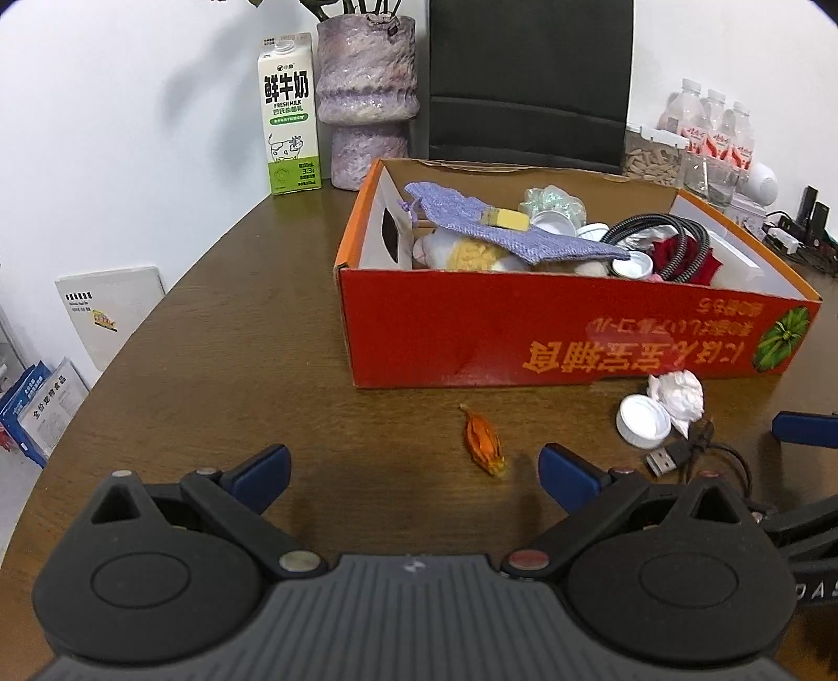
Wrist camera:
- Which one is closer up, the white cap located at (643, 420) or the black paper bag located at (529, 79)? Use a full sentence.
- Between the black paper bag located at (529, 79) and the white cap located at (643, 420), the nearer to the camera turns out to be the white cap.
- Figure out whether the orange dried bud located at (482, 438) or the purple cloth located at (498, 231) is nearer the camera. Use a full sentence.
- The nearer to the camera, of the purple cloth located at (498, 231) and the orange dried bud located at (482, 438), is the orange dried bud.
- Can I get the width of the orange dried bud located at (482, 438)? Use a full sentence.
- Edge to edge, the orange dried bud located at (482, 438) spans 1.4 cm.
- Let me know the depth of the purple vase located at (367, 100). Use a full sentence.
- Measured from the camera, the purple vase located at (367, 100) is 39.9 cm away.
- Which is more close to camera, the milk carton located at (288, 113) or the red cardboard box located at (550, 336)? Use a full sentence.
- Looking at the milk carton located at (288, 113) and the red cardboard box located at (550, 336), the camera sits closer to the red cardboard box.
